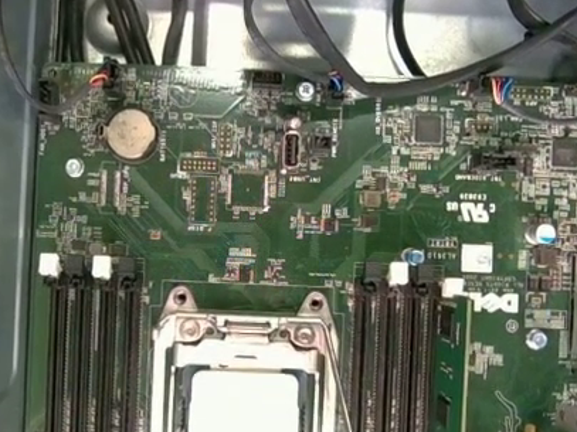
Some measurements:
Looking at this photo, what's the depth of the cpu at pixel 243,412? -> About 21.9 cm.
Compute the depth of the point at 316,225 in camera coordinates. -> About 23.5 cm.
Quick check: how far is the cpu at pixel 243,412 from the point at 153,13? -> About 17.7 cm.
How far off is the point at 311,106 from whoever took this picture? -> About 23.8 cm.
depth from camera for the point at 323,214 -> About 23.6 cm.
need distance the point at 335,298 to the point at 284,14 -> About 12.6 cm.
